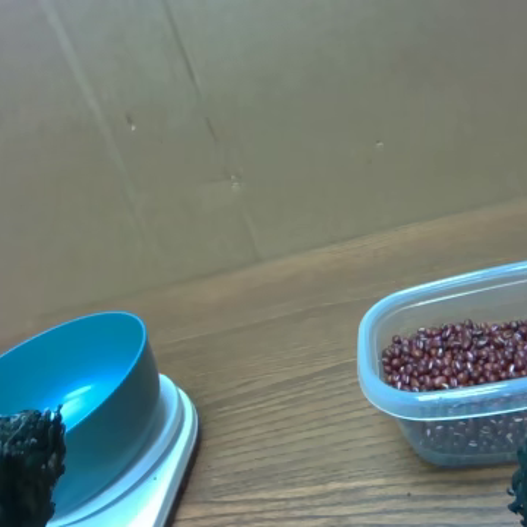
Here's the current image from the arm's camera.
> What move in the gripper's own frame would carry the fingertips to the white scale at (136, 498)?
left: 10.8 cm, then down: 20.3 cm, then forward: 14.8 cm
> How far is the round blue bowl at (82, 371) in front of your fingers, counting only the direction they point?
25.7 cm
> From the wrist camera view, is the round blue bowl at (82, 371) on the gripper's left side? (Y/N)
Y
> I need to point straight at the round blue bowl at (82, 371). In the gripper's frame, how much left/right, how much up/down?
left: 18.6 cm, then down: 18.3 cm
